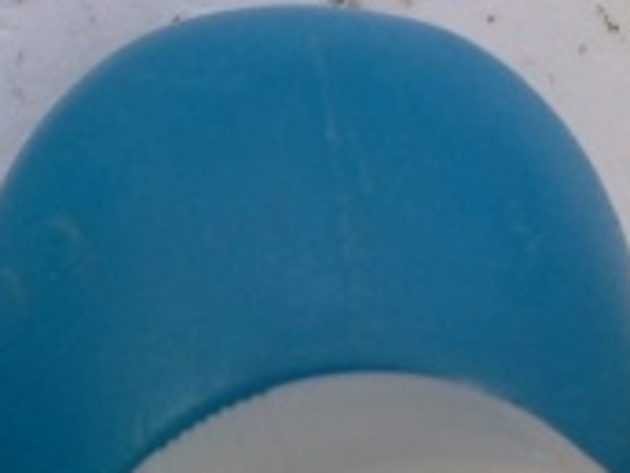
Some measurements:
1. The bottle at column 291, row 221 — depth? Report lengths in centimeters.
From the viewpoint of this photo, the bottle at column 291, row 221 is 8.6 cm away.
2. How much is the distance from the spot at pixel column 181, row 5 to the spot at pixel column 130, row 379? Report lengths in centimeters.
A straight line from the spot at pixel column 181, row 5 to the spot at pixel column 130, row 379 would be 14.4 cm long.
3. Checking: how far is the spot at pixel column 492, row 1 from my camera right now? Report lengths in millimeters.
The spot at pixel column 492, row 1 lies at roughly 217 mm from the camera.
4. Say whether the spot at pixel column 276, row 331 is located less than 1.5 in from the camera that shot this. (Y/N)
N
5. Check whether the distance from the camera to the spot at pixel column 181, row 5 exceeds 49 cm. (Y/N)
N
